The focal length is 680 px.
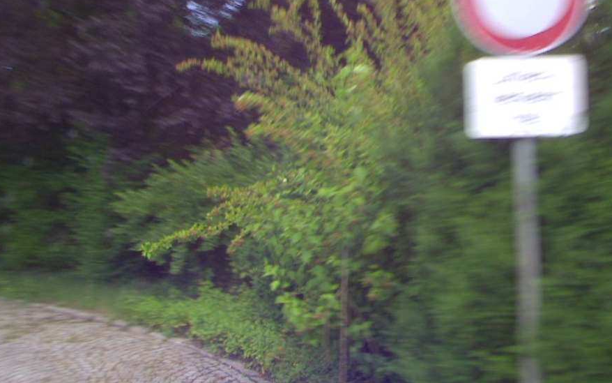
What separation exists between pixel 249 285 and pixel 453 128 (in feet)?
17.6

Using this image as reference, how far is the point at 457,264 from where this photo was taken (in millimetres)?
3468

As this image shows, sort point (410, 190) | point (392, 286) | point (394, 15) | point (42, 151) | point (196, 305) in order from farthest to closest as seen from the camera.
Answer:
point (42, 151), point (196, 305), point (394, 15), point (392, 286), point (410, 190)

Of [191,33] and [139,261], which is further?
[139,261]

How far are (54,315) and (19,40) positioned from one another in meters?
4.46

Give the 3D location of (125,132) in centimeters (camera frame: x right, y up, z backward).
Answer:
(-297, 93, -1135)

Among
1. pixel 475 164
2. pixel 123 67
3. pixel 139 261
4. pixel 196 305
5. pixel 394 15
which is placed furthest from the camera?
pixel 139 261

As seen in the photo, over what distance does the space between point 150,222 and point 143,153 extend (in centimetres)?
188

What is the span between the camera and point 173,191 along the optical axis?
997 cm

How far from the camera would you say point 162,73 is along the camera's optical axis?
11592 mm

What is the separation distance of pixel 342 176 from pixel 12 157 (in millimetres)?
10292

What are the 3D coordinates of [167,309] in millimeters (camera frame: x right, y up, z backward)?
(-1768, -1453, -8814)

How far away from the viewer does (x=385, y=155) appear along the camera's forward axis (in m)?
4.79

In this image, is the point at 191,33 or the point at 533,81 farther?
the point at 191,33

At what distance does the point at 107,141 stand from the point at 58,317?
301cm

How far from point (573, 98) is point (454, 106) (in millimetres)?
633

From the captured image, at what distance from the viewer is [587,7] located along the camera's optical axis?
311cm

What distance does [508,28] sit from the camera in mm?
3123

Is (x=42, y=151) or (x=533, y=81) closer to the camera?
(x=533, y=81)

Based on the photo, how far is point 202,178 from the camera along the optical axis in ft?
30.5

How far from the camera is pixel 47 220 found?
41.9ft

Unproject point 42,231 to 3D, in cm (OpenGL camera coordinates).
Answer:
(-491, -72, -1288)

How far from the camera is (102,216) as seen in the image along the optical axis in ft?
36.4
